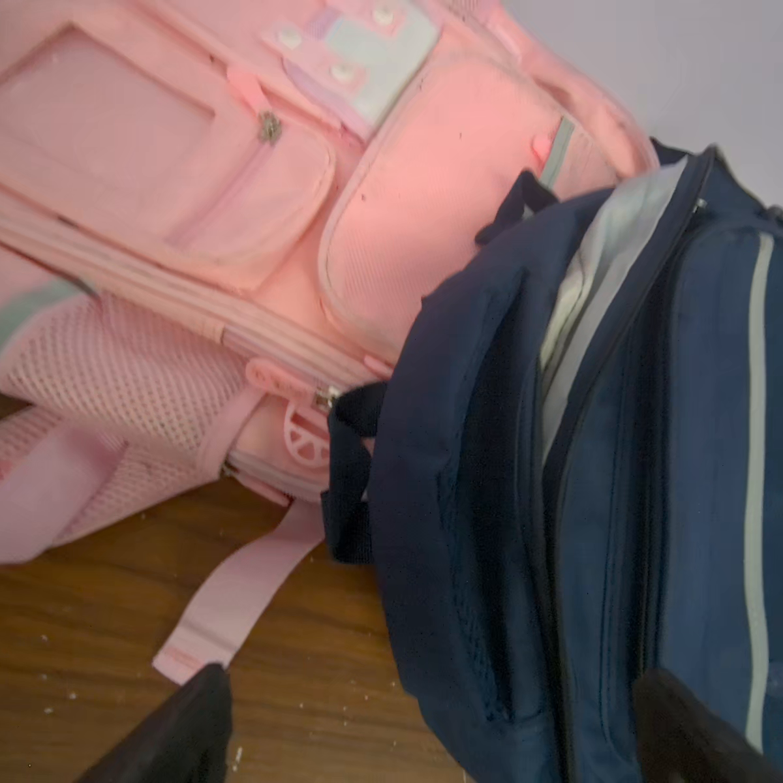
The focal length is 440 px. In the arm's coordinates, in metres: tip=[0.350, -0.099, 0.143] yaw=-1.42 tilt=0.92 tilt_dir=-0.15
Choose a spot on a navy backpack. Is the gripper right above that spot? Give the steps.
Navy backpack: at (682, 471)
Going straight down, the gripper lands at: (328, 623)
Offset right in the picture: about 0.106 m
Offset up in the picture: about 0.051 m
Picture right, in the arm's axes = (cos(yaw), sin(yaw)) = (cos(-1.42), sin(-1.42)) = (0.150, -0.989)
Picture up, in the arm's axes = (-sin(yaw), cos(yaw)) = (0.989, 0.150)
Move = offset right * picture right + offset up * picture up = 0.106 * (0.150, -0.989) + 0.051 * (0.989, 0.150) = (0.066, -0.097) m
New position = tip + move = (0.350, -0.099) + (0.066, -0.097) = (0.416, -0.196) m
Length of the move = sqrt(0.066^2 + (-0.097)^2) = 0.117 m
Lined up (within 0.02 m)? 0.117 >= 0.02, so no
